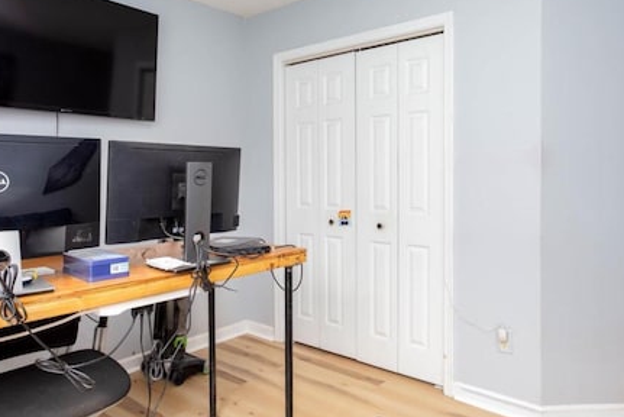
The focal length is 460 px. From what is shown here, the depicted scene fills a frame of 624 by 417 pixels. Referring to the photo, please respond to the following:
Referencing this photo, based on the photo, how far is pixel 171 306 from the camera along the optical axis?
2.84 meters

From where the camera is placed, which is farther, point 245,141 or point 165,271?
point 245,141

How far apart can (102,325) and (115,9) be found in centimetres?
184

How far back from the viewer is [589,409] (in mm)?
2451

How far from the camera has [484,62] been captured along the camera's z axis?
2.53 metres

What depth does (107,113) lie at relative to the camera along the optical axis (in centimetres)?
265

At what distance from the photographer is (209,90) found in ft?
11.0

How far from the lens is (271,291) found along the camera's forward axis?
3572 mm

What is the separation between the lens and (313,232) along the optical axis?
132 inches

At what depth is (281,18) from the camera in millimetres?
3368

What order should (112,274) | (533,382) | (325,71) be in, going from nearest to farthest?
1. (112,274)
2. (533,382)
3. (325,71)

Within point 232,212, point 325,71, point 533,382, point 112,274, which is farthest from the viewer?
point 325,71

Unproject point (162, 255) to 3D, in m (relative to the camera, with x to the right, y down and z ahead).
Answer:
(-0.61, 0.19, 1.84)

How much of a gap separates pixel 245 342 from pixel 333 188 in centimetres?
135

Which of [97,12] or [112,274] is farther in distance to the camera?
[97,12]

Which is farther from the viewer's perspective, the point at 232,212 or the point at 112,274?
the point at 232,212

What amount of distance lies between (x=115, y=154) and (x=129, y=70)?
148cm

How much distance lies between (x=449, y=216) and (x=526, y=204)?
16.1 inches

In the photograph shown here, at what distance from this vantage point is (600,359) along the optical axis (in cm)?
247

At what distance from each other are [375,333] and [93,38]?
99.7 inches

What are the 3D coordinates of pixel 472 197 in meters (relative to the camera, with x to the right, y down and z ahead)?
(0.89, -0.06, 2.61)

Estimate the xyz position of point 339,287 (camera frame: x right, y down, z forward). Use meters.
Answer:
(0.19, 0.55, 3.27)

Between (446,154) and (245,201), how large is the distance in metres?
1.62
